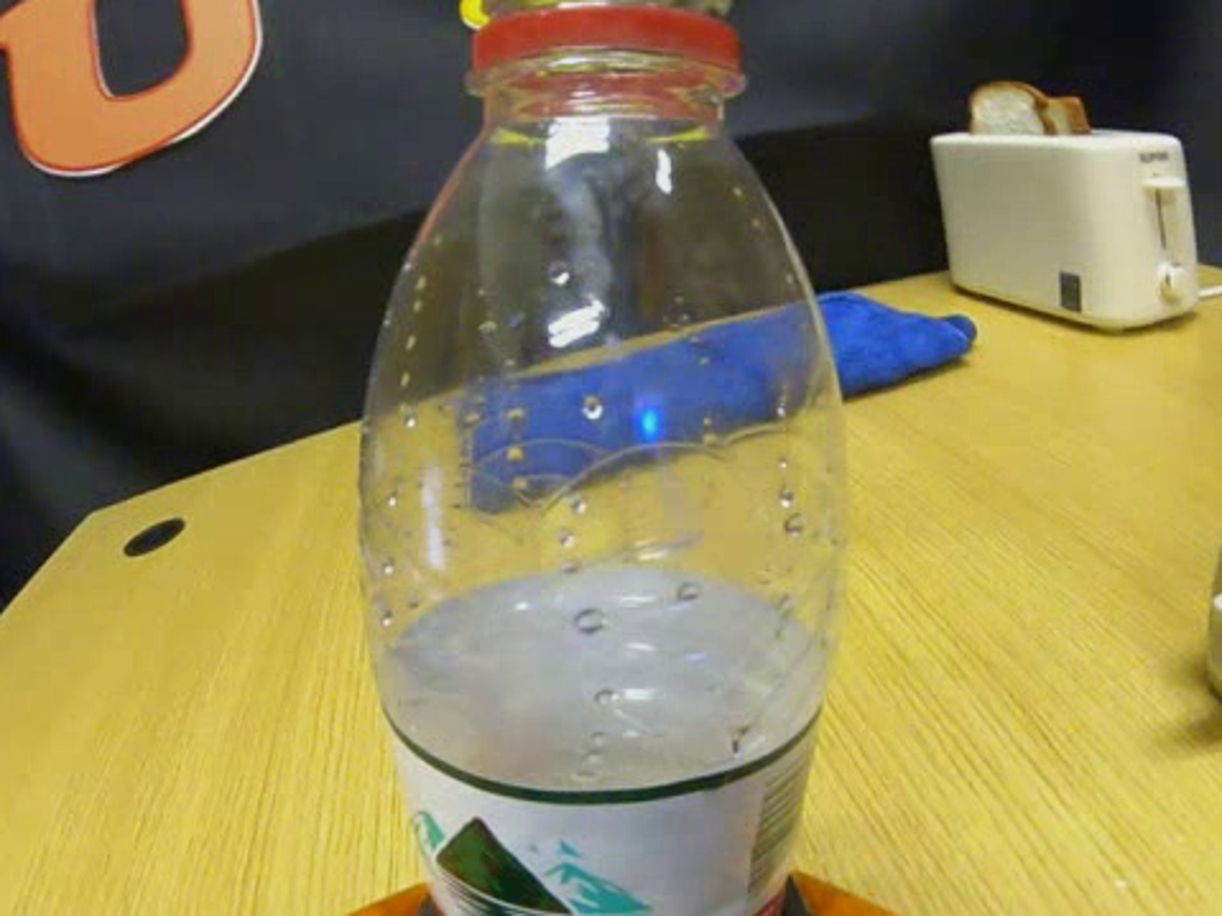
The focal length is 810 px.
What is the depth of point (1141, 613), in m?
0.250
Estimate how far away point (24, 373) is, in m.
0.605
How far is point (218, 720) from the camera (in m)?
0.317
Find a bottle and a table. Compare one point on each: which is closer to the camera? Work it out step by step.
Bottle: pixel (603, 549), depth ≈ 8.6 cm
Table: pixel (1108, 827), depth ≈ 18.0 cm
Depths: 8.6 < 18.0
Answer: bottle
